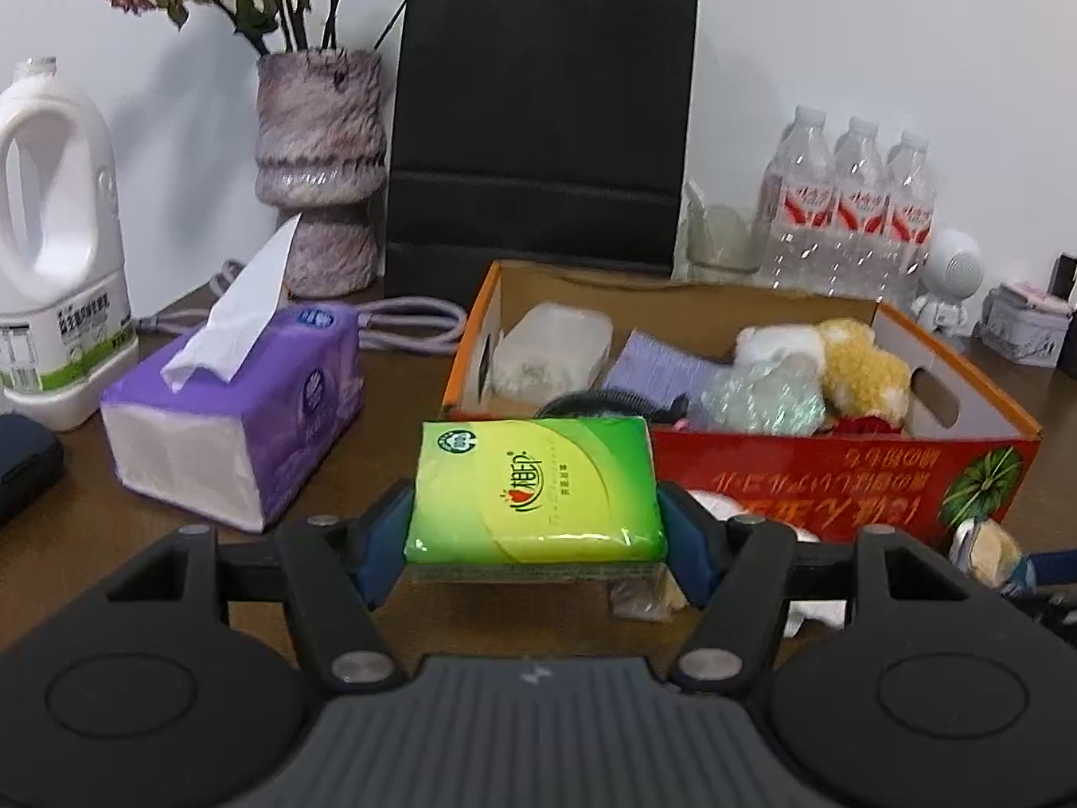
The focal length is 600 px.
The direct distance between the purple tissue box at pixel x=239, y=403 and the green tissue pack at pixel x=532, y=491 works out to 157 millimetres.
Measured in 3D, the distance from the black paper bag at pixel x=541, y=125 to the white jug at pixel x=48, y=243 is 394 millimetres.
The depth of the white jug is 290 millimetres.
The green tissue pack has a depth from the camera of 141 millimetres.
